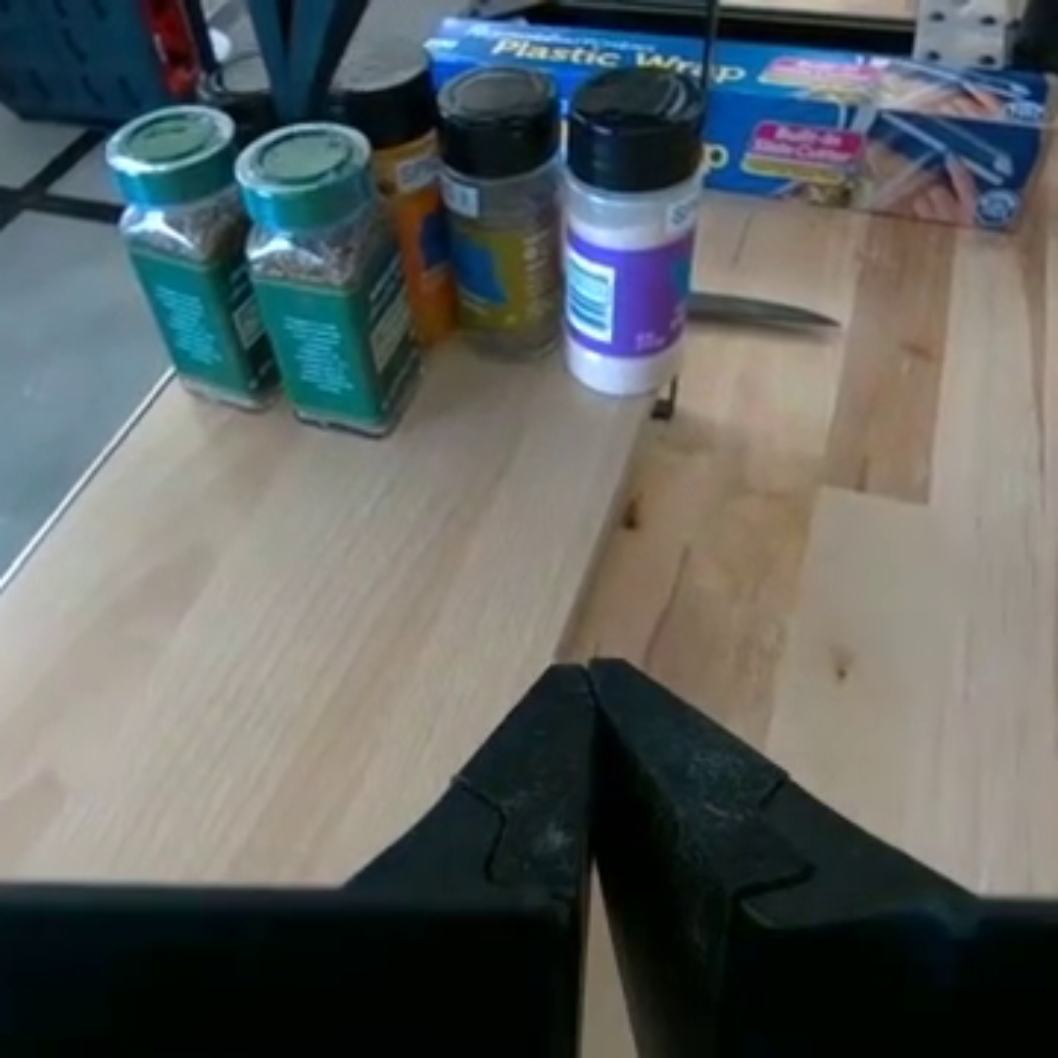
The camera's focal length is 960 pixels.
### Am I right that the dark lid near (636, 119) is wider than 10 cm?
no

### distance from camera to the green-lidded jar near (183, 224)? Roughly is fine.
32 cm

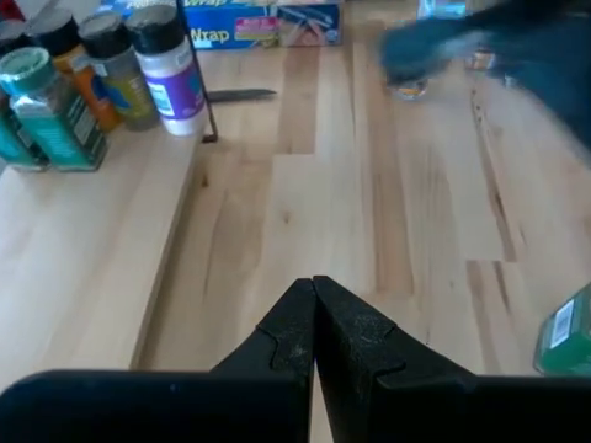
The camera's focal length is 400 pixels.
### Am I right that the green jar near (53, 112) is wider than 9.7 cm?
no

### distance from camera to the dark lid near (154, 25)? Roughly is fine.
32 cm

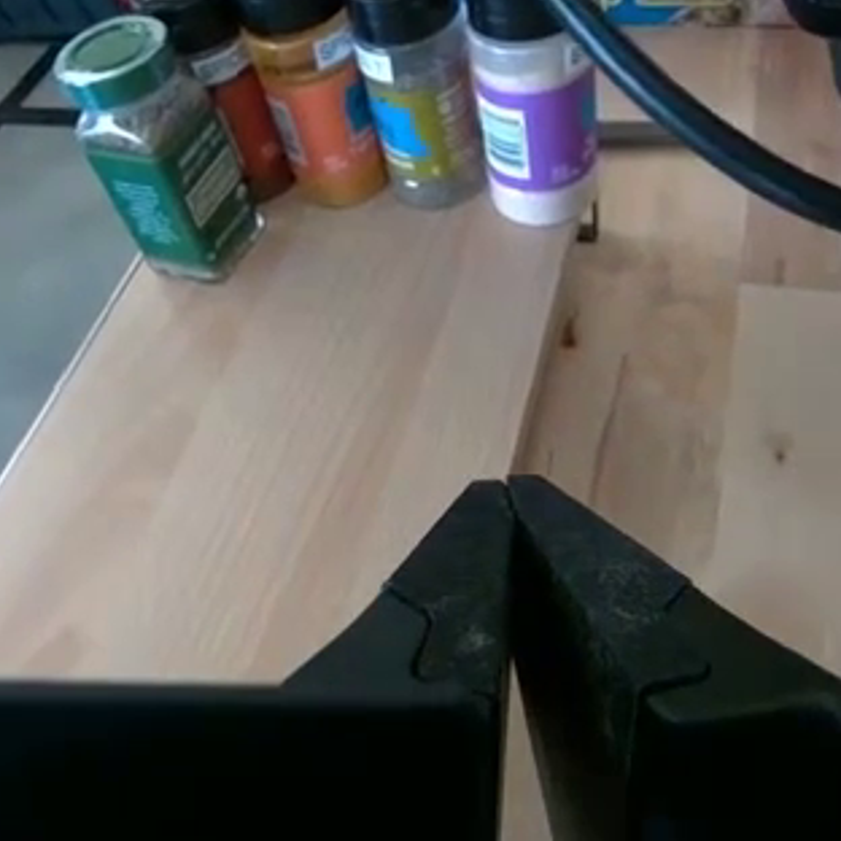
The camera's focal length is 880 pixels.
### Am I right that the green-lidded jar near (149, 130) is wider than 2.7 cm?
yes

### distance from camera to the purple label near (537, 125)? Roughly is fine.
33 cm

